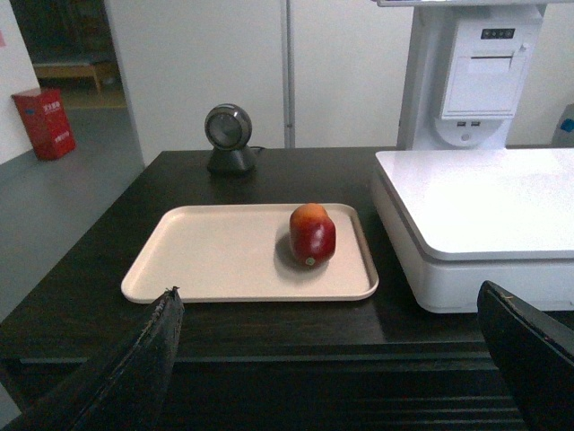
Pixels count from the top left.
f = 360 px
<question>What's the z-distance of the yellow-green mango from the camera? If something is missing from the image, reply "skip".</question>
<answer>skip</answer>
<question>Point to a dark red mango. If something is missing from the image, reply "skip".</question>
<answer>(312, 236)</answer>
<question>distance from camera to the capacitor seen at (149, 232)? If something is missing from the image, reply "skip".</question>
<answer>skip</answer>
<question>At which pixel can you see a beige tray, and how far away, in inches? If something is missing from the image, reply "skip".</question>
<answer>(215, 261), 18.7 in</answer>
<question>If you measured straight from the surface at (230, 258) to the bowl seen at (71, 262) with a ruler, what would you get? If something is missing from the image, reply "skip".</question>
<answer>skip</answer>
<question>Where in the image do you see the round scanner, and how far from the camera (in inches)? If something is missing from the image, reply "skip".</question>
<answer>(228, 136), 28.0 in</answer>
